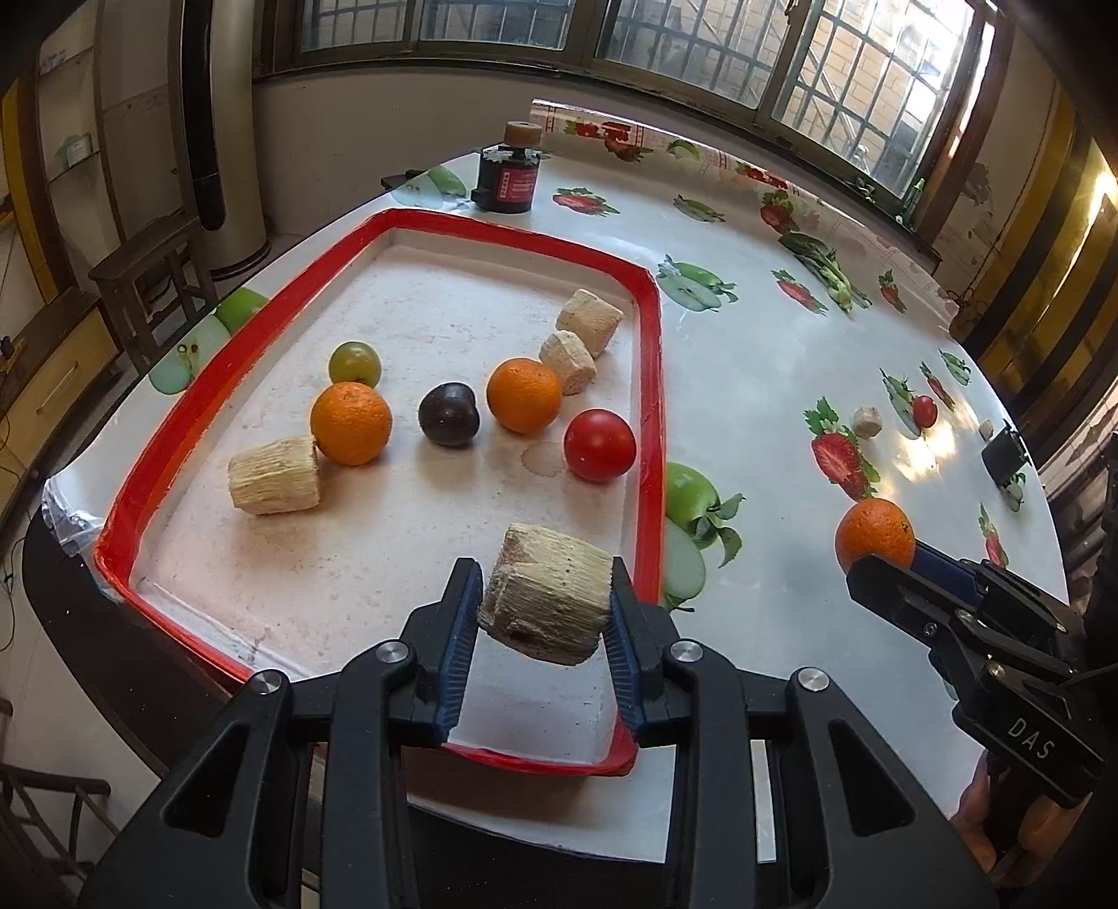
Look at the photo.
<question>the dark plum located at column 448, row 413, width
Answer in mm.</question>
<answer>About 26mm.</answer>
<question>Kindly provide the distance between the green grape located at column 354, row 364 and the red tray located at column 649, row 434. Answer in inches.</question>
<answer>I'd say 5.5in.</answer>
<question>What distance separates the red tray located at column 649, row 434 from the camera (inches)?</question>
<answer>Depth: 7.8in.</answer>
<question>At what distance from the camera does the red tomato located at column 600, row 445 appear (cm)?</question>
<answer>17.9cm, roughly.</answer>
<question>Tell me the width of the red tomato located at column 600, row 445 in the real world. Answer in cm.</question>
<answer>3.2cm, roughly.</answer>
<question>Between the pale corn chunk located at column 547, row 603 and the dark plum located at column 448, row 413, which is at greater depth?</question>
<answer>That's the dark plum.</answer>
